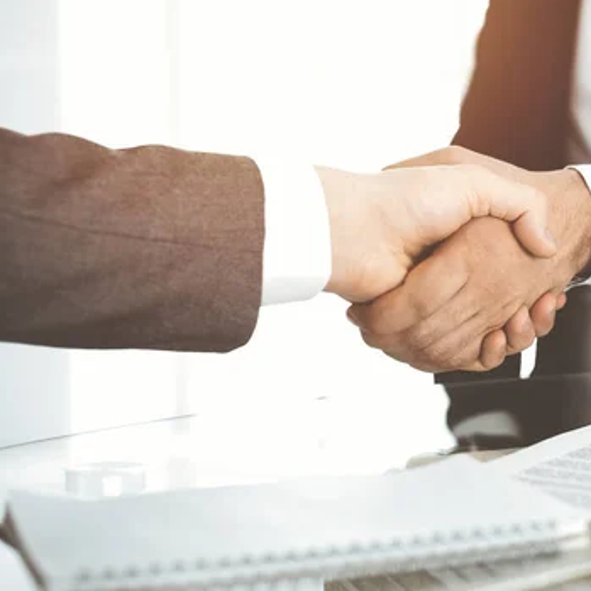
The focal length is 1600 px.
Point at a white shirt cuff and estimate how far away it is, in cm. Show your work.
Location: (293, 234)
Endpoints: (293, 163), (295, 300)
Span in the image = √((295 - 293)² + (300 - 163)²) = 137 px
Actual span ≈ 10.5 cm
Depth = focal length · actual span / span in the image = 1600 · 10.5 / 137 = 122.6 cm
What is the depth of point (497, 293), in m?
1.450
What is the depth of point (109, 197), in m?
1.101
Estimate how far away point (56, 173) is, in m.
1.096
